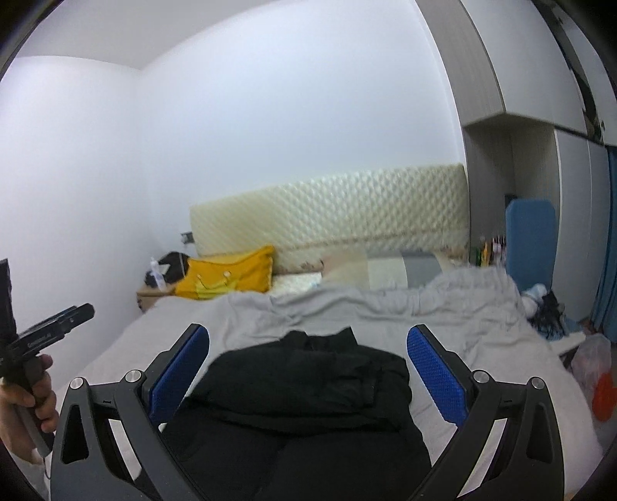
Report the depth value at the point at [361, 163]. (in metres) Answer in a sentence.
It's 1.24 m away.
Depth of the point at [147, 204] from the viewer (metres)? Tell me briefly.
Close to 1.59 m.
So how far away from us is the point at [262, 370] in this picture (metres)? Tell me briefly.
Maybe 0.47 m.
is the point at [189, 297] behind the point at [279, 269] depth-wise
no
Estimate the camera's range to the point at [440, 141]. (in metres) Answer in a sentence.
The point at [440, 141] sits about 1.10 m away.
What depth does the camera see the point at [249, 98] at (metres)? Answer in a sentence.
That's 1.24 m.
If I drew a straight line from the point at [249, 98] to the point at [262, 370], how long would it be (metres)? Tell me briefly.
Estimated: 1.50 m.
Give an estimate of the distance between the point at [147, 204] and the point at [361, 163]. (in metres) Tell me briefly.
Around 1.66 m, point to point.
